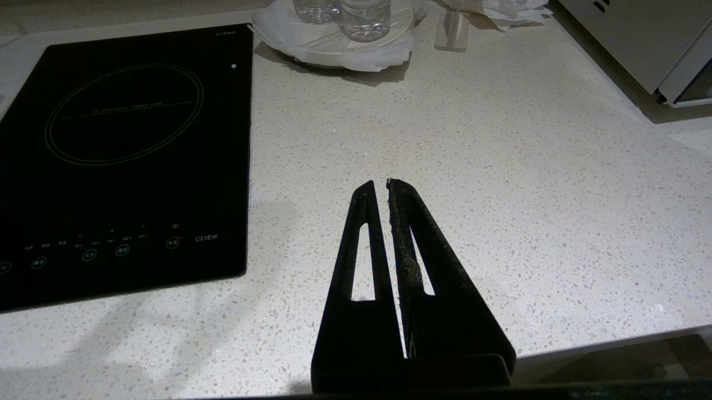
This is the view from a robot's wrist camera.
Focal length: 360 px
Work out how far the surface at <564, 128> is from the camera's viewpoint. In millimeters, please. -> About 414 millimeters.
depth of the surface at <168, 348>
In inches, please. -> Its depth is about 11.3 inches.
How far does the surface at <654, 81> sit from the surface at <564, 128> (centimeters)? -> Best guess: 10.9 centimeters.
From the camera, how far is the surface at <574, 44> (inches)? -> 19.9 inches.
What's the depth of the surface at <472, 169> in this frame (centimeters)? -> Around 38.2 centimeters.
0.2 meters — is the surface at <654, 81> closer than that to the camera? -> No.
